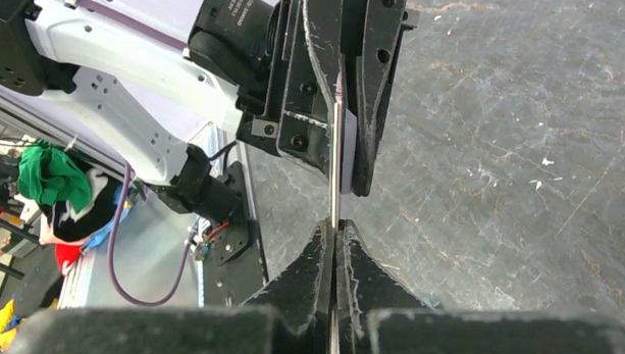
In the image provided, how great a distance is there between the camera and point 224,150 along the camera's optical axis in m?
0.79

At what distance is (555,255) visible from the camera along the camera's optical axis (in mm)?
355

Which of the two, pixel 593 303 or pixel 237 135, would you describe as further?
pixel 237 135

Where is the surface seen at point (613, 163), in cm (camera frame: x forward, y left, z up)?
(36.1, -25.9, 1.1)

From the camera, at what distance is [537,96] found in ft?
1.47

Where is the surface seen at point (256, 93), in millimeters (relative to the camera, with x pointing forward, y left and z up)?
(354, 44, 66)

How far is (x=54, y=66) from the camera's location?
41.8 centimetres

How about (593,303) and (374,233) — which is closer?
(593,303)

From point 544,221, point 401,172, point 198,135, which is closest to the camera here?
point 544,221

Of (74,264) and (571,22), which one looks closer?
(571,22)

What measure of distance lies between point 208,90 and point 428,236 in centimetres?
25.8

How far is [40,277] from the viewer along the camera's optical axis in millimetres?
1868

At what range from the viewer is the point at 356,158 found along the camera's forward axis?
0.19 metres

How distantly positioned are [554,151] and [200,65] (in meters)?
0.33

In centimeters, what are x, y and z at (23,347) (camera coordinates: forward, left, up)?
(3.3, 2.1, -1.2)

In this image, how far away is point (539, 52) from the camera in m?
0.47

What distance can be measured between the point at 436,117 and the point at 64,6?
1.284ft

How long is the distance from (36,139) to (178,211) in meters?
0.45

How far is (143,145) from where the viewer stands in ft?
1.81

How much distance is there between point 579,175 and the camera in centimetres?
37.4

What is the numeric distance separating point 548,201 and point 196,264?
52.8 centimetres

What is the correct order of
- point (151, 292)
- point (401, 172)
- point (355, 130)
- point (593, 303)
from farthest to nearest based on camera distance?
point (151, 292), point (401, 172), point (593, 303), point (355, 130)

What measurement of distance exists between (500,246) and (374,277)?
34.2 cm
